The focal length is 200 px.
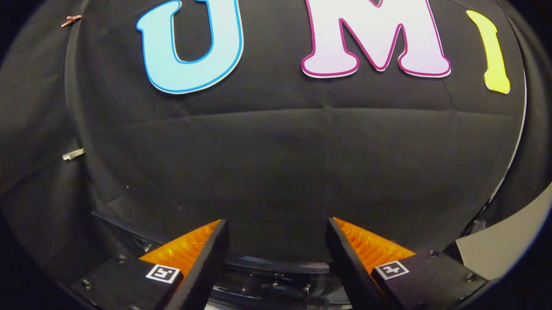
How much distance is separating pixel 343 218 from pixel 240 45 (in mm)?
564

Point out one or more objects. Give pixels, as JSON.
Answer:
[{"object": "washing machine", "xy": [279, 289]}]

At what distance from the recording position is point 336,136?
16.51 inches

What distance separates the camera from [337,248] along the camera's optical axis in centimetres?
11.4

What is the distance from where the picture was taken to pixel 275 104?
1.347 ft

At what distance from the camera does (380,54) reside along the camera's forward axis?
321 mm

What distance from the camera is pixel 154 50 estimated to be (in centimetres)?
38.5

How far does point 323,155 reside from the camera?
1.457 feet

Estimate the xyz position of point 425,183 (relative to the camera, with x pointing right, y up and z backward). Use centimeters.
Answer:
(40.8, -9.7, -42.7)

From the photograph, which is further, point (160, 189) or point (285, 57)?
point (160, 189)

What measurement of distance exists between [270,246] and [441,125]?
2.154ft

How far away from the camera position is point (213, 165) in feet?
1.664

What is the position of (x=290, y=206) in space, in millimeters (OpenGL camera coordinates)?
(40, -162, -523)

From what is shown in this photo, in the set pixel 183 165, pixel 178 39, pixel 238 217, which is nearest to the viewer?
pixel 178 39

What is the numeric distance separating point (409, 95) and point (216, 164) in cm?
50.7

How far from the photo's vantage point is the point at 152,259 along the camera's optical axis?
0.262 ft

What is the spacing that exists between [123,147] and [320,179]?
652 millimetres

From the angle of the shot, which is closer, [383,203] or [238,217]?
[383,203]
